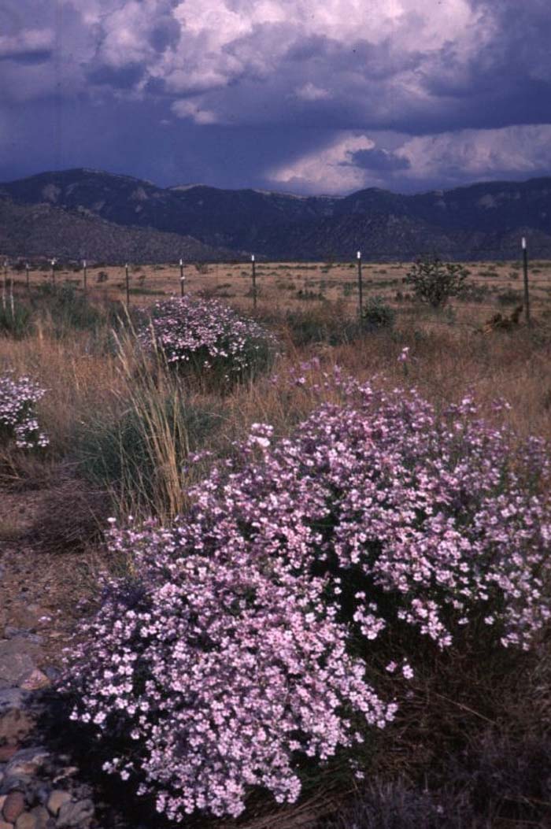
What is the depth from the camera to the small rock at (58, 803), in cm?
369.7
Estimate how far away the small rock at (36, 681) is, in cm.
468.0
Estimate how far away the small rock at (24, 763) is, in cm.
392.6
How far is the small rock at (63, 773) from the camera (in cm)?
385.7
